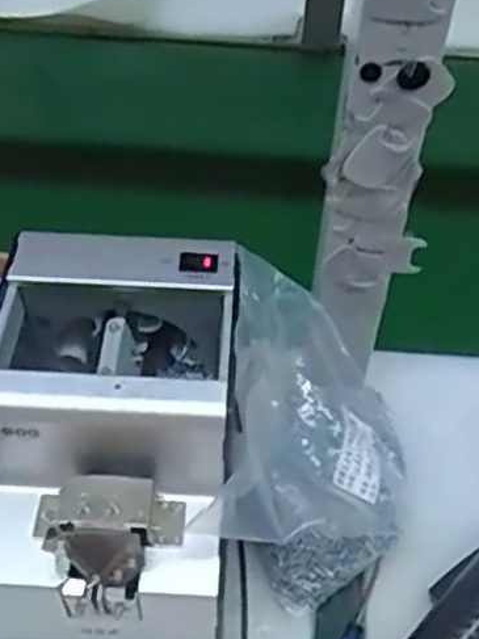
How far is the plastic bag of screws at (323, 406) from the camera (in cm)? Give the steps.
Endpoints: (309, 293), (288, 609)
Physical size: about 17.3 cm
Size in pixels = sqrt((309 - 288)^2 + (609 - 293)^2) = 317 px
Focal length: about 840 px
Distance = focal length * physical size / size in pixels = 840 * 17.3 / 317 = 45.8 cm
